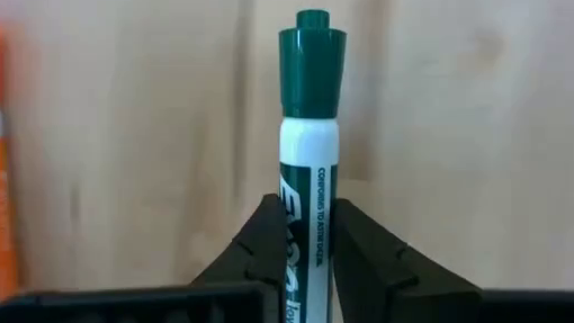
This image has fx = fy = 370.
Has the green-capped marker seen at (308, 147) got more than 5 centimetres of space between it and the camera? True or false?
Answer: true
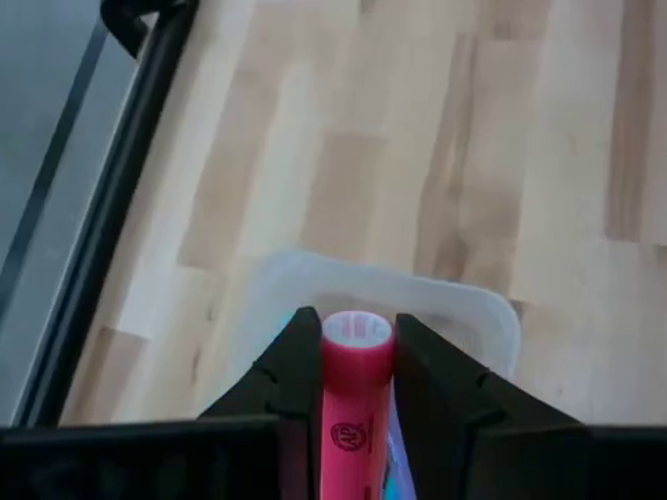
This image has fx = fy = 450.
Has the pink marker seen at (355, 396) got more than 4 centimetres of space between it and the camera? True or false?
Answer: true
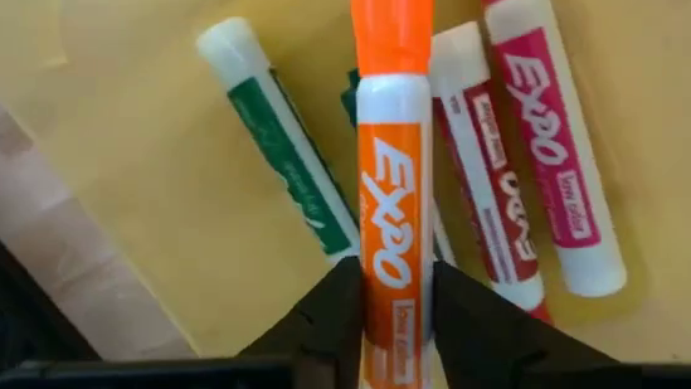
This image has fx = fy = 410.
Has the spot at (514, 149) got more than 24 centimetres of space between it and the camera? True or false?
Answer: false
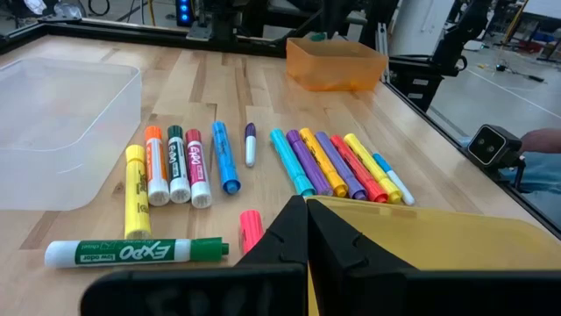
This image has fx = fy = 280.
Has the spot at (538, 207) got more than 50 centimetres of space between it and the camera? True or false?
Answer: false
